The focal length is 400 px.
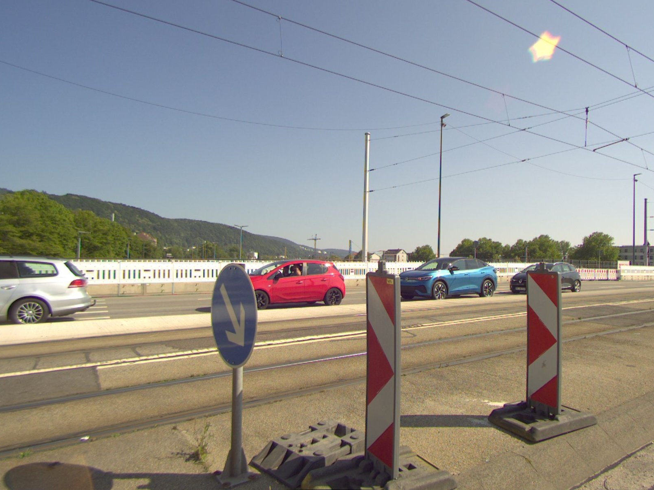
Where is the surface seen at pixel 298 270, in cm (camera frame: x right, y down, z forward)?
(-87, 75, 1229)

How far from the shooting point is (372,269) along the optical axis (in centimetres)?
2410

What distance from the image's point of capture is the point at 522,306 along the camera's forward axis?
3.32m

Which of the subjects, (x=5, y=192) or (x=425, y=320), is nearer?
(x=425, y=320)

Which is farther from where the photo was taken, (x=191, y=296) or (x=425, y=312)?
(x=191, y=296)

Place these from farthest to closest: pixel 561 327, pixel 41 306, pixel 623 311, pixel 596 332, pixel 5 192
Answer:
1. pixel 5 192
2. pixel 623 311
3. pixel 41 306
4. pixel 561 327
5. pixel 596 332

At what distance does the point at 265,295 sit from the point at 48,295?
5056 mm

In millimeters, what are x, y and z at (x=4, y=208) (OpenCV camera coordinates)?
(-35612, -3839, 45294)

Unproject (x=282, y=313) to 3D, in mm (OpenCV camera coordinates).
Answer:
(-1006, 1511, 9245)

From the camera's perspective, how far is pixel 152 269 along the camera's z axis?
18.2m

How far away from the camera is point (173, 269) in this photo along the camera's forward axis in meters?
18.7

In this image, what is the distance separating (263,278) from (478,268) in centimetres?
891

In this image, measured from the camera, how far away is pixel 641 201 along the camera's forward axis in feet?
166

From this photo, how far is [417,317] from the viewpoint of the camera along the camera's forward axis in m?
8.80

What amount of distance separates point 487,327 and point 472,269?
8.46 m

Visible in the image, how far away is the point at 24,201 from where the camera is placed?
44256 millimetres

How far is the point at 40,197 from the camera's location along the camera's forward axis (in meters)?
56.3

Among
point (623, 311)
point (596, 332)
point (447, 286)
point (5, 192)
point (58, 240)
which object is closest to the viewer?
point (596, 332)

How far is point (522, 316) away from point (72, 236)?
6116 centimetres

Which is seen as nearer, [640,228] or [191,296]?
[191,296]

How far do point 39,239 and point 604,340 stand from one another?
51.6m

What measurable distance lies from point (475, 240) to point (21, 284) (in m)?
30.6

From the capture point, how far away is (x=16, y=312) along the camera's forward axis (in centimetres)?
841
